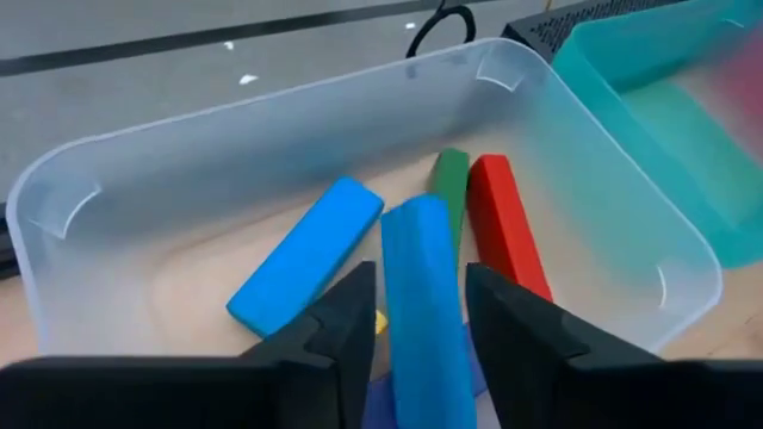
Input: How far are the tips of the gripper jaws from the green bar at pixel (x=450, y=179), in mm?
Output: 83 mm
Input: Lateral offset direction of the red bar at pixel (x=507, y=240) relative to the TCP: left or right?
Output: right
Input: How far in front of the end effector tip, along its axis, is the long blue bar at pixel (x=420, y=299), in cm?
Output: 0.7 cm
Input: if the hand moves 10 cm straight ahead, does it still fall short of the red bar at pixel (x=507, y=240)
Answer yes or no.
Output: no
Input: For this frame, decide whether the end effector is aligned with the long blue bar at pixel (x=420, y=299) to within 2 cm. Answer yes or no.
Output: yes
